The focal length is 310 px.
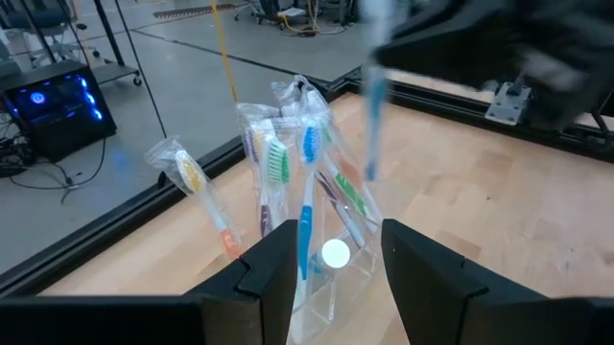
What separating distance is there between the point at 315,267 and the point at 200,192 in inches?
4.26

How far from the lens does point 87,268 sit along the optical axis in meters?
0.339

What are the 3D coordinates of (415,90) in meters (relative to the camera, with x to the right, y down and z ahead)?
(0.221, -0.177, 0.645)

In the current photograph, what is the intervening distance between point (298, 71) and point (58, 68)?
6.158 feet

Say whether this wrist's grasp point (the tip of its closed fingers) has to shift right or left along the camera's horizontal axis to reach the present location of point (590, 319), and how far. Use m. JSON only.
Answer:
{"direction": "right", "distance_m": 0.022}

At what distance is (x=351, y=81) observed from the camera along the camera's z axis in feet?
2.245

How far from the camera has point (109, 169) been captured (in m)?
1.861

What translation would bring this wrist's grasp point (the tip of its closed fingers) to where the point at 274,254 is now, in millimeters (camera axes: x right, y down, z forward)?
(-19, 1, -32)

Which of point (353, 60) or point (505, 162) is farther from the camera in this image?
point (353, 60)

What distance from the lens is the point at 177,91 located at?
272.5cm

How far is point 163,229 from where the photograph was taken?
382 mm

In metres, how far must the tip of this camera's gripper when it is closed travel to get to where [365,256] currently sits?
0.251

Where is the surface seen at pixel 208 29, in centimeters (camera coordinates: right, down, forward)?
(-141.4, -205.6, 433.1)

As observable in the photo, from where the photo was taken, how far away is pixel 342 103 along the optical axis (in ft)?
2.123

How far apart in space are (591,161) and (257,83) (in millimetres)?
2654

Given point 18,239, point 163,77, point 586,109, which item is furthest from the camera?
point 163,77

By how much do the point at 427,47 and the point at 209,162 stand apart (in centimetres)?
34.5

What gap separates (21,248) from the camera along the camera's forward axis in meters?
1.400

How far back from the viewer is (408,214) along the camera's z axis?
395 millimetres

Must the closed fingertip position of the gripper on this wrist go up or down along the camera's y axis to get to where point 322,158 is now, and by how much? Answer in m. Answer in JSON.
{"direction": "up", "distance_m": 0.031}

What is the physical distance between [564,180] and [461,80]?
1.147 ft

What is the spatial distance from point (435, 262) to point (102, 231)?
0.398 metres

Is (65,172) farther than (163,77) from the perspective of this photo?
No

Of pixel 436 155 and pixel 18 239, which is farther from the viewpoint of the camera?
pixel 18 239

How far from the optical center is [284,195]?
0.225 meters

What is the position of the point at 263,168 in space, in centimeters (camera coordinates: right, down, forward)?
(-3.2, -0.5, 21.4)

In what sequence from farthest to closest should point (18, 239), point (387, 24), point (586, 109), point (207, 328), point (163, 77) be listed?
point (163, 77) → point (18, 239) → point (387, 24) → point (586, 109) → point (207, 328)
